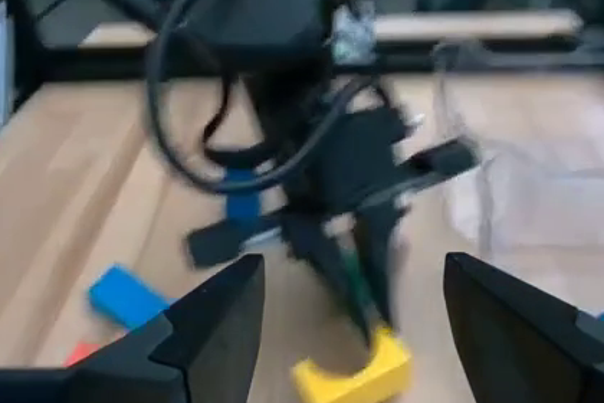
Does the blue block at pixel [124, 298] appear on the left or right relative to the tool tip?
Left
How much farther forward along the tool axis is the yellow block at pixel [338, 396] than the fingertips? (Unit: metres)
Approx. 0.107 m
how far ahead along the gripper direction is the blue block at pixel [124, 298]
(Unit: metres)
Approx. 0.186 m
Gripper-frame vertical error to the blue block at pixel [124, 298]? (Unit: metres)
Down 0.132 m
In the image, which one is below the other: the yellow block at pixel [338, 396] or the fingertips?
The yellow block at pixel [338, 396]
